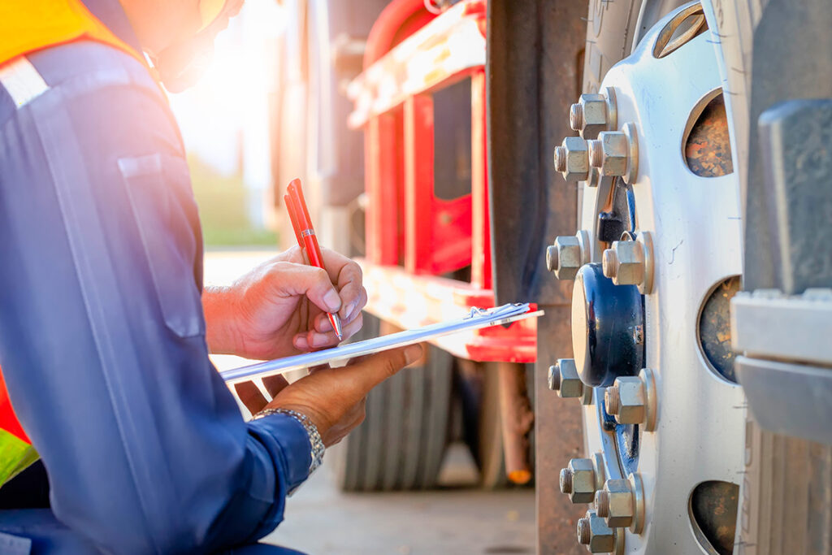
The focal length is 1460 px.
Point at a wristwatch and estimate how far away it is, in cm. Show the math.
Position in the image: (309, 429)
Endpoints: (264, 409), (322, 454)
Apparent size = √((322 − 264)² + (454 − 409)²) = 73 px
Real size ≈ 6.4 cm
Distance = focal length × real size / apparent size = 1460 × 6.4 / 73 = 128.0 cm
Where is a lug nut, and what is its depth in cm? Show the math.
Position in the image: (615, 153)
Endpoints: (597, 138), (636, 171)
Apparent size = √((636 − 597)² + (171 − 138)²) = 51 px
Real size ≈ 4.4 cm
Distance = focal length × real size / apparent size = 1460 × 4.4 / 51 = 126.0 cm
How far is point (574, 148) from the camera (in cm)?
134.2
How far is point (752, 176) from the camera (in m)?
1.010
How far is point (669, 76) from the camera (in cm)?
124.4
